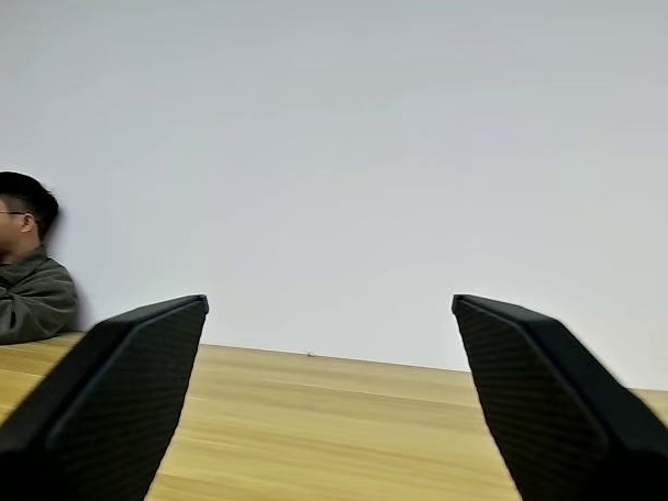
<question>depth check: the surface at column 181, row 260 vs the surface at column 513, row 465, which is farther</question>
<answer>the surface at column 181, row 260</answer>
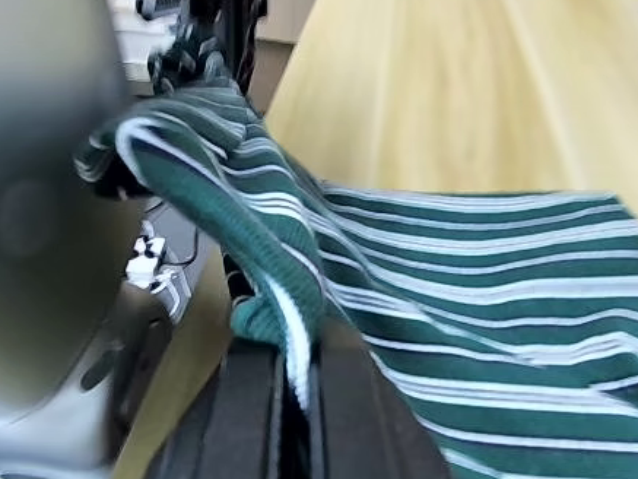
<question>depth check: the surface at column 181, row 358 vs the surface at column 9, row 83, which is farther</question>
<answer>the surface at column 181, row 358</answer>
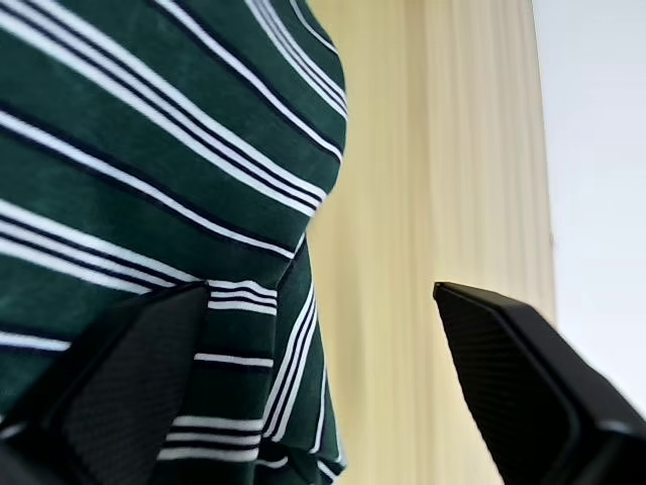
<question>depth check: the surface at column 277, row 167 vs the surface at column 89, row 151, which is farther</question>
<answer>the surface at column 277, row 167</answer>
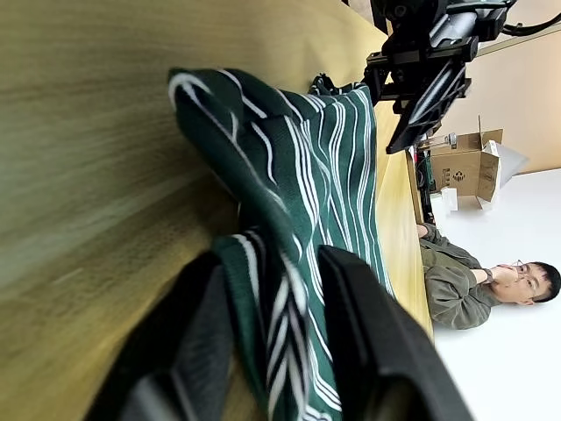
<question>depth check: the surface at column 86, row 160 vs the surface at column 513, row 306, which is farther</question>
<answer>the surface at column 513, row 306</answer>
